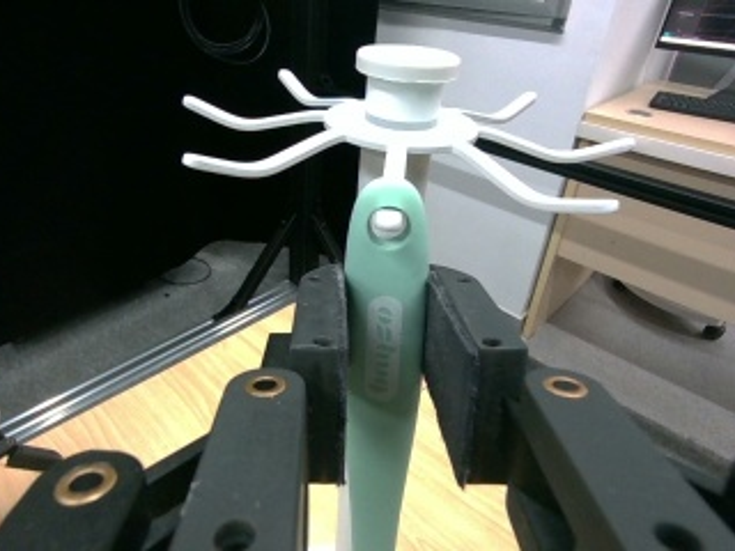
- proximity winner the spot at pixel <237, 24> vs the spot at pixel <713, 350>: The spot at pixel <237, 24>.
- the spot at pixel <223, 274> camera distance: 185 centimeters.
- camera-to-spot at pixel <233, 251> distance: 198 centimeters.
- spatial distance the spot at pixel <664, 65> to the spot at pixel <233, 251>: 164 centimeters.
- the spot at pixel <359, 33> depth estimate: 152 centimeters.
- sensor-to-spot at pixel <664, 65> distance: 164 centimeters.
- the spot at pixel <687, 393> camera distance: 152 centimeters.
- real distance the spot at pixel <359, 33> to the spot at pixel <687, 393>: 146 centimeters.
